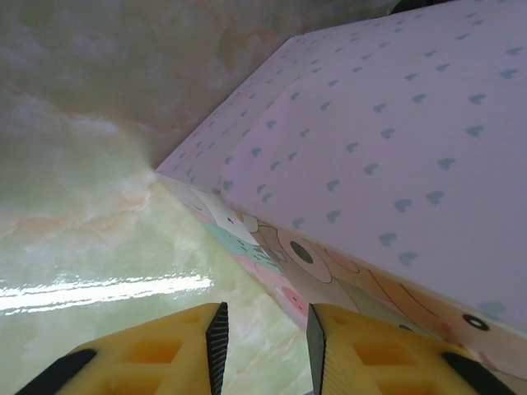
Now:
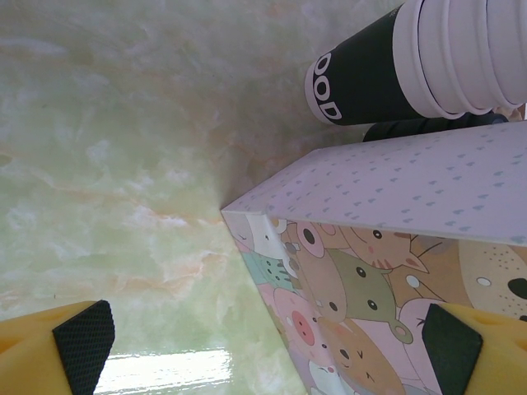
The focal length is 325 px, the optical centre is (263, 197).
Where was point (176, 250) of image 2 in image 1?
[104, 172]
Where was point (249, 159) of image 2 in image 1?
[221, 29]
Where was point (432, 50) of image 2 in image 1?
out of view
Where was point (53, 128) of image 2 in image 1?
out of view
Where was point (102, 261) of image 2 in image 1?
out of view
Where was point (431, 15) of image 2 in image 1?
out of view
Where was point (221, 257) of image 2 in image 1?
hidden
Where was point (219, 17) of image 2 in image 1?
out of view
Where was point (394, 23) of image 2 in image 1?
out of view
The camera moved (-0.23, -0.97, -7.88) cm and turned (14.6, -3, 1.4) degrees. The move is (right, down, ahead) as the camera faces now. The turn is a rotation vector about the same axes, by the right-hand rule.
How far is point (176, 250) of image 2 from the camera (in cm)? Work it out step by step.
In image 1: (104, 172)
Lens distortion: small
With the camera's turn undone = (104, 172) rotated by (-14.6, 3, -1.4) degrees = (123, 259)
Shift in x = 123 - 176 = -53 px
Pixels from centre = 123 - 263 = -140 px
Depth = (focal length · move right - pixels from centre · move ahead) / shift = (325 · (-0.23) - (-140) · (-7.88)) / (-53) = (-74.75 - 1103.2) / (-53) = -1177.95 / (-53) = 22.2 cm
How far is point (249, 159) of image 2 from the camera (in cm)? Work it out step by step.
In image 1: (221, 29)
Lens distortion: small
With the camera's turn undone = (221, 29) rotated by (-14.6, 3, -1.4) degrees = (238, 125)
Shift in y = 125 - 159 = -34 px
Pixels from centre = 125 - 197 = -72 px
Depth = (focal length · move down - pixels from centre · move ahead) / shift = (325 · (-0.97) - (-72) · (-7.88)) / (-34) = (-315.25 - 567.36) / (-34) = -882.61 / (-34) = 26.0 cm
